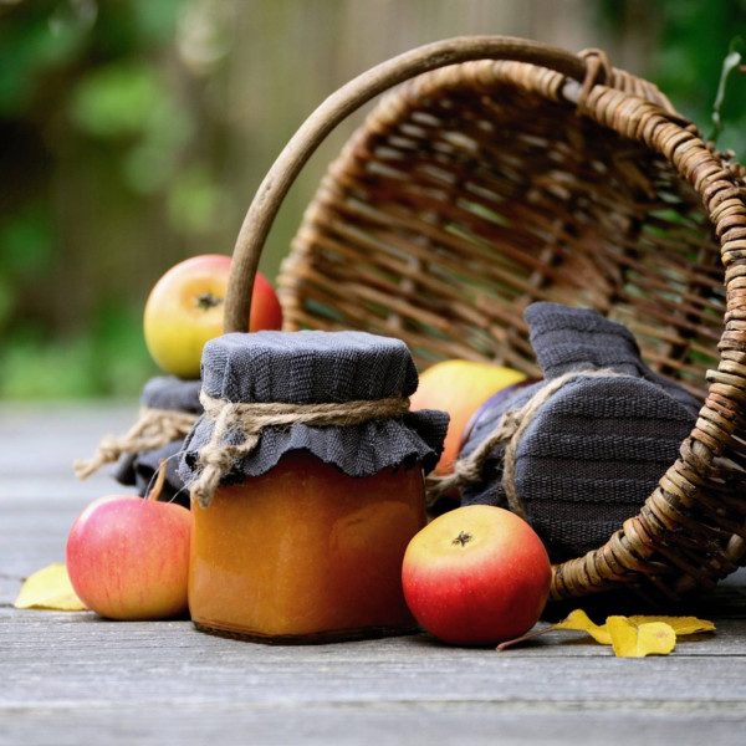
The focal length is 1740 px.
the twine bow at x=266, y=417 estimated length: 8 centimetres.
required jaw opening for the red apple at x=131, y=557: 6 centimetres.
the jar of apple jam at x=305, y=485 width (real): 9 centimetres.
